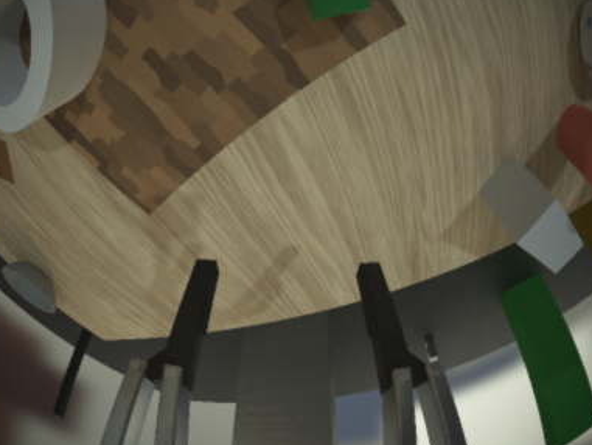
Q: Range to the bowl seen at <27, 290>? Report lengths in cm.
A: 26.4
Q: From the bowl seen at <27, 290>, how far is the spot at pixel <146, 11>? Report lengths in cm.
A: 46.0
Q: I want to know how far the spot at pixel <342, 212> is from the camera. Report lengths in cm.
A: 19.9
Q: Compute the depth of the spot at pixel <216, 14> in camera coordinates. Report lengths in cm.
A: 10.7
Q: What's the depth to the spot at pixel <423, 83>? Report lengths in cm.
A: 13.4
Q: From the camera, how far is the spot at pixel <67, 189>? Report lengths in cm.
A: 17.5
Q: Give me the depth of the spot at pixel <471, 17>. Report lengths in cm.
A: 10.2
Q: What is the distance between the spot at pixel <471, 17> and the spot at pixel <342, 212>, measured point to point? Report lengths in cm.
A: 16.8
